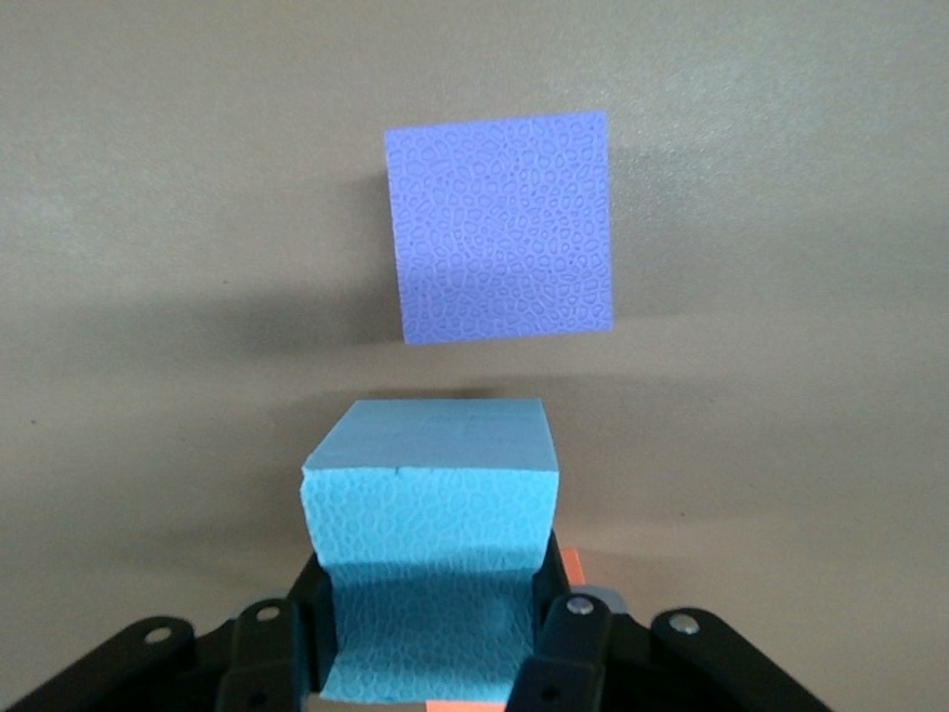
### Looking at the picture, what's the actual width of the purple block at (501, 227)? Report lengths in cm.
The span of the purple block at (501, 227) from edge to edge is 5.6 cm.

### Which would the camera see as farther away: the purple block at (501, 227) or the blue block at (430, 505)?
Of the purple block at (501, 227) and the blue block at (430, 505), the camera is farther from the purple block.

